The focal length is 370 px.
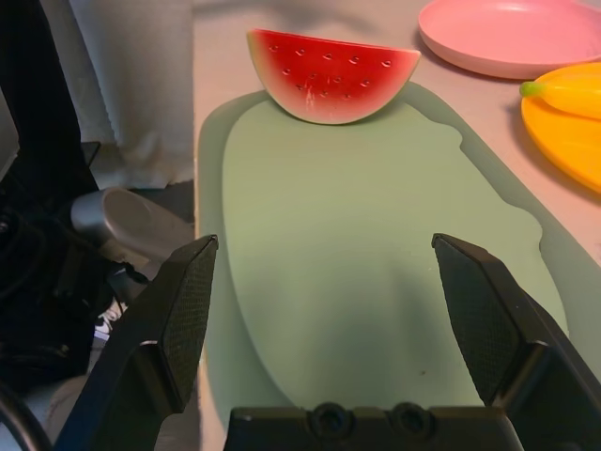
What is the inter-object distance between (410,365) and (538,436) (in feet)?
0.354

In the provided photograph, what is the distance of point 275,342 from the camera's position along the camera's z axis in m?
0.196

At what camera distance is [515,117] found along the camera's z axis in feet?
1.015

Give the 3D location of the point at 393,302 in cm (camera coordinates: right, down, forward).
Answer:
(5.5, 4.3, 20.5)

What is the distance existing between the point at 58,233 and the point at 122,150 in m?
0.639

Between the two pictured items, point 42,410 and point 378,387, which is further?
point 42,410

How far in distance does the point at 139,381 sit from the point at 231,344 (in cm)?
12.0

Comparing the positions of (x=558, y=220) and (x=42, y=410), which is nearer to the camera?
(x=558, y=220)

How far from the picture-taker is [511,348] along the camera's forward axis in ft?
0.263

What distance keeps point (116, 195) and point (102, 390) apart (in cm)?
50.6

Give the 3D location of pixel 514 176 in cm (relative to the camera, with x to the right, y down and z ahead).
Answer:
(15.6, -3.5, 26.2)

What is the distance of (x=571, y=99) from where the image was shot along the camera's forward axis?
286 millimetres

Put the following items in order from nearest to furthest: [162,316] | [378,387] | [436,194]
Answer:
[162,316] → [378,387] → [436,194]

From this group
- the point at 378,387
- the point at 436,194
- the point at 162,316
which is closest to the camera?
the point at 162,316

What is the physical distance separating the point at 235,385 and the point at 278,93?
222 mm

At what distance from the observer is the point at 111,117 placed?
870 mm

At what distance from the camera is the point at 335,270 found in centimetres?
22.1

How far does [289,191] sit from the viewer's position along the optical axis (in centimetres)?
26.5

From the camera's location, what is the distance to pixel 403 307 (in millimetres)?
202

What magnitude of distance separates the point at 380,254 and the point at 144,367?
17.2 cm

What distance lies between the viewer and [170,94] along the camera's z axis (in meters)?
0.875

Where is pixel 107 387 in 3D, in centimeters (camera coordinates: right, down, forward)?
(-3.4, 3.0, 6.7)

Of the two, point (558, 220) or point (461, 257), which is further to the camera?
point (558, 220)
